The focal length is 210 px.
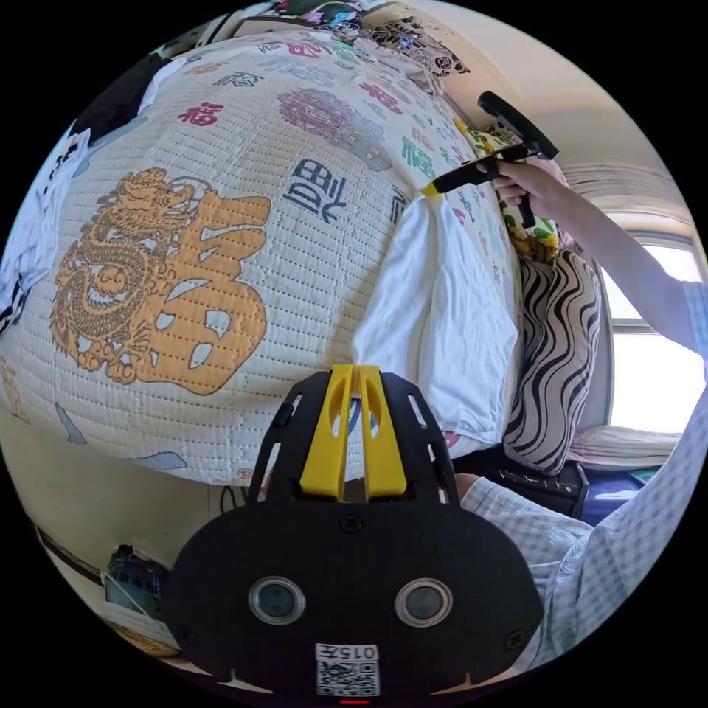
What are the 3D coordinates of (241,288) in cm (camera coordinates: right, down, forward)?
(-9.9, -6.1, 15.3)

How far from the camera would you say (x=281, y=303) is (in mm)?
174

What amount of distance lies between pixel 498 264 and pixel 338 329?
2.285 ft

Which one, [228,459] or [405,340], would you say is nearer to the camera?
[228,459]

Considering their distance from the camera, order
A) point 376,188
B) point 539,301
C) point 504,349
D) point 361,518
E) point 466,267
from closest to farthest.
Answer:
point 361,518, point 376,188, point 466,267, point 504,349, point 539,301

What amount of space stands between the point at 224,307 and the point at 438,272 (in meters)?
0.31

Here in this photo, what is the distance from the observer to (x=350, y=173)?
21.0 cm

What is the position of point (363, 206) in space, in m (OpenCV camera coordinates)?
(0.007, -0.199, 0.224)

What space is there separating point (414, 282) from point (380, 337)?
0.11 metres

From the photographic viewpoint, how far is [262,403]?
0.552 ft

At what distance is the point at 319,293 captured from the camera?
197mm

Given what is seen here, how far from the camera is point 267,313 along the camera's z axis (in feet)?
0.55

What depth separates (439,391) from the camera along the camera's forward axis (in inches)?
12.24

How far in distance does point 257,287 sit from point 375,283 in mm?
136

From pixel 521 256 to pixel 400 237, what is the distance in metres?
1.31

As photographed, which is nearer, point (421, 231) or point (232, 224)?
point (232, 224)

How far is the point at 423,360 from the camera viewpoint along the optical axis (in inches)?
11.47

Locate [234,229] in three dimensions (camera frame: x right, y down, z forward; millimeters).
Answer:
(-110, -116, 143)

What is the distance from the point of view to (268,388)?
0.562 feet

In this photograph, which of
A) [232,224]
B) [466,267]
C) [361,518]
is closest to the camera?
[361,518]

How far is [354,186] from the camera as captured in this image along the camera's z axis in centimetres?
21.4

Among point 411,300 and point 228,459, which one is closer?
point 228,459
